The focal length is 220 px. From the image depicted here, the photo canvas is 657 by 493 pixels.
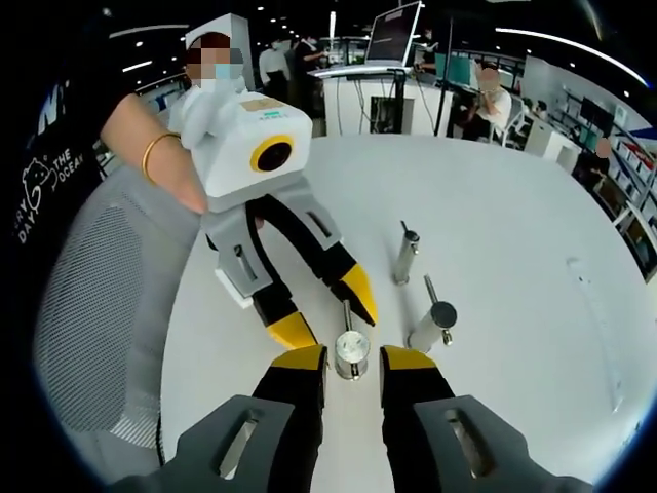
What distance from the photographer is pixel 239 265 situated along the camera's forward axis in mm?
125

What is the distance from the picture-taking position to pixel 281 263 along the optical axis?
0.778 ft

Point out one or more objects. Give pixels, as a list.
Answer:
- grey mesh chair (102,308)

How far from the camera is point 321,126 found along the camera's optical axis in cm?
247.5

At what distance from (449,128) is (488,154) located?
1.921 meters

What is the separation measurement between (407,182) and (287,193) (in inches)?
9.54

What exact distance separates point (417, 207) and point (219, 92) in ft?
0.904

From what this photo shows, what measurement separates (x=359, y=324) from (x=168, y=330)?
0.215m

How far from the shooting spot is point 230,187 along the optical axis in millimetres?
111

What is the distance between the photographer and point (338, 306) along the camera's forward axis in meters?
0.201

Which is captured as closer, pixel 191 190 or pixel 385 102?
pixel 191 190

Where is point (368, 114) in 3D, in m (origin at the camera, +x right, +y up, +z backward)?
(0.238, 1.234, -1.683)

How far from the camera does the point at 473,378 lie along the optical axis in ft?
0.473

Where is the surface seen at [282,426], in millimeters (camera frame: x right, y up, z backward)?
(-18, -53, -48)

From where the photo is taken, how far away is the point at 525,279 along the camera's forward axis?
204 millimetres

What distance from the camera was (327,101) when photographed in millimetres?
1596

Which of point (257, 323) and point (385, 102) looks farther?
point (385, 102)

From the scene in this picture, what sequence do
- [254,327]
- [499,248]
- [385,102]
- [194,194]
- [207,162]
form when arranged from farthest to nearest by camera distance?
1. [385,102]
2. [499,248]
3. [254,327]
4. [194,194]
5. [207,162]
